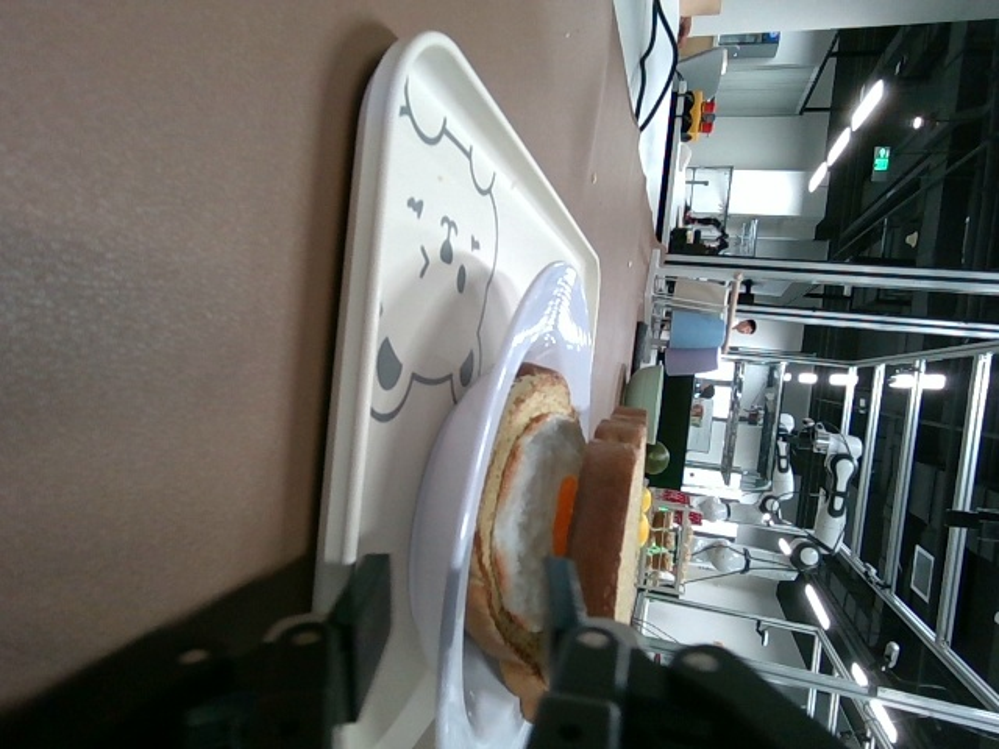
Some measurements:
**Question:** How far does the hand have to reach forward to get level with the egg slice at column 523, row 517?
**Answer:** 54 mm.

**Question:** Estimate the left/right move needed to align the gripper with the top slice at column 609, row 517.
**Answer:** Right: 46 mm.

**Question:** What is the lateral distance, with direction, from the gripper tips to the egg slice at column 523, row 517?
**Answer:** Right: 17 mm.

